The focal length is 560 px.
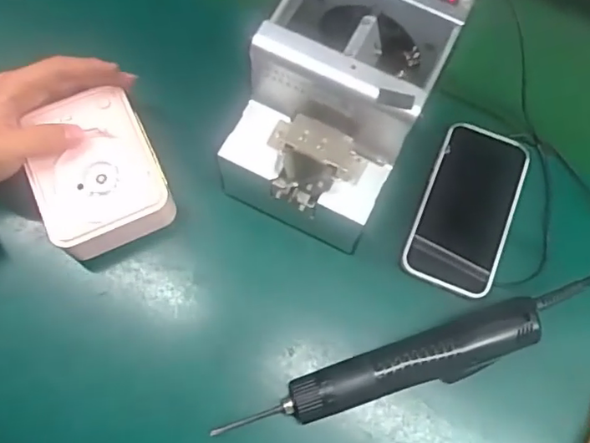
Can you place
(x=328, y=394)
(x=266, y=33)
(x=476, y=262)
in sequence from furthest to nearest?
(x=476, y=262) > (x=328, y=394) > (x=266, y=33)

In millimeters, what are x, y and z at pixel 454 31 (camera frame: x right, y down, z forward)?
(110, -131, 384)

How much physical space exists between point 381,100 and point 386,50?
0.09 metres

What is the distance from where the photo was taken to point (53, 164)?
17.69 inches

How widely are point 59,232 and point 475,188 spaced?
1.127 feet

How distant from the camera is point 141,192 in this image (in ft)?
1.45

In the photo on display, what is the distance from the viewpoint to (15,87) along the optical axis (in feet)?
1.39

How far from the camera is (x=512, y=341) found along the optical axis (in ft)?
1.42

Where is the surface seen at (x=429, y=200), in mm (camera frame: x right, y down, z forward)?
(117, -19, 483)

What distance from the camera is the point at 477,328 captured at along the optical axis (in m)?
0.43

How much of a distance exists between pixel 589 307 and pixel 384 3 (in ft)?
1.10

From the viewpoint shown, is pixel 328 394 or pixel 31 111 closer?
pixel 328 394

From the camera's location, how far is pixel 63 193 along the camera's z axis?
0.44 meters

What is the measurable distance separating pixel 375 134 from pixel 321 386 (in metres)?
0.19

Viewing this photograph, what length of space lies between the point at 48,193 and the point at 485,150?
14.57 inches

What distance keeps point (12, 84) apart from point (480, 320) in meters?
0.40

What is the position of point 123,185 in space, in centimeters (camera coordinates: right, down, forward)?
(-13.7, -2.8, 44.4)

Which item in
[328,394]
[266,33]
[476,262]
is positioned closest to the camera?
[266,33]

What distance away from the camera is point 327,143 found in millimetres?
397

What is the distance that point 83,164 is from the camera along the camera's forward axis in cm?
44.7

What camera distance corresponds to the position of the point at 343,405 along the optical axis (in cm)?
41.8

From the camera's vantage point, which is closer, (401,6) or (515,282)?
(401,6)

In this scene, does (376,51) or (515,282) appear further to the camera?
(515,282)
